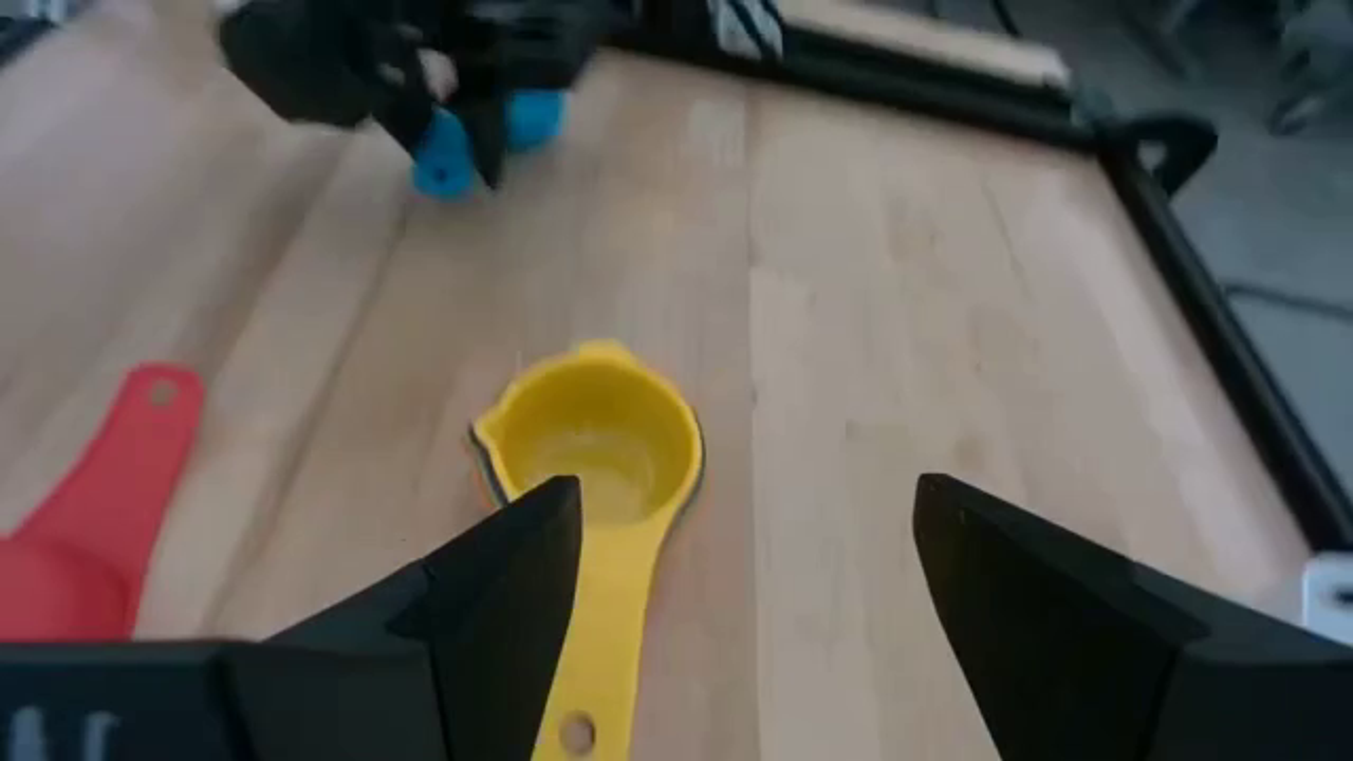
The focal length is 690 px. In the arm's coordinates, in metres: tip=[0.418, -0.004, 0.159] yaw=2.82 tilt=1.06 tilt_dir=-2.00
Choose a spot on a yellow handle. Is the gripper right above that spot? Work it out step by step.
Yellow handle: pixel (588, 707)
Where the gripper would land: (643, 695)
Offset right in the picture ≈ -0.015 m
Offset up in the picture ≈ -0.004 m
Picture right, in the arm's axes = (cos(yaw), sin(yaw)) = (cos(2.82), sin(2.82)) = (-0.949, 0.316)
Picture up, in the arm's axes = (-sin(yaw), cos(yaw)) = (-0.316, -0.949)
Move = offset right · picture right + offset up · picture up = -0.015 · (-0.949, 0.316) + (-0.004) · (-0.316, -0.949) = (0.015, -0.001) m
Goal = tip + move = (0.418, -0.004) + (0.015, -0.001) = (0.433, -0.005) m
Distance to move = √(0.015² + (-0.001)²) = 0.015 m
Lined up (within 0.02 m)? 0.015 < 0.02, so yes
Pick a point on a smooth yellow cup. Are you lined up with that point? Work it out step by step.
Smooth yellow cup: pixel (588, 419)
Where the gripper would land: (643, 695)
Offset right in the picture ≈ -0.023 m
Offset up in the picture ≈ 0.102 m
Picture right, in the arm's axes = (cos(yaw), sin(yaw)) = (cos(2.82), sin(2.82)) = (-0.949, 0.316)
Picture up, in the arm's axes = (-sin(yaw), cos(yaw)) = (-0.316, -0.949)
Move = offset right · picture right + offset up · picture up = -0.023 · (-0.949, 0.316) + 0.102 · (-0.316, -0.949) = (-0.010, -0.104) m
Goal = tip + move = (0.418, -0.004) + (-0.010, -0.104) = (0.408, -0.108) m
Distance to move = √((-0.010)² + (-0.104)²) = 0.104 m
Lined up (within 0.02 m)? 0.104 ≥ 0.02, so no
